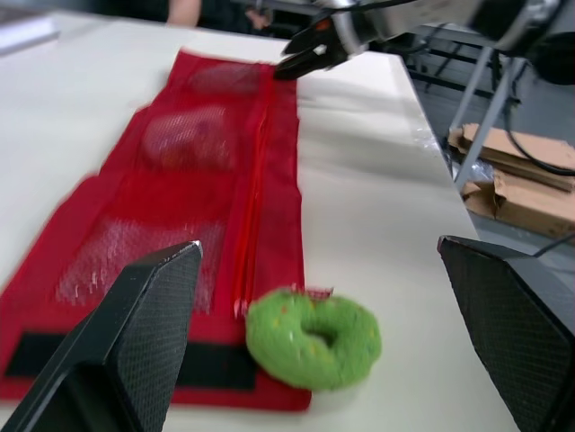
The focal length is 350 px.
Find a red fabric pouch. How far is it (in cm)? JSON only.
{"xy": [200, 166], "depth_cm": 30.1}
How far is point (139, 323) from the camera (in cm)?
6.3
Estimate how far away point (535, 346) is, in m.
0.062
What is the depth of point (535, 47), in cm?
33.0
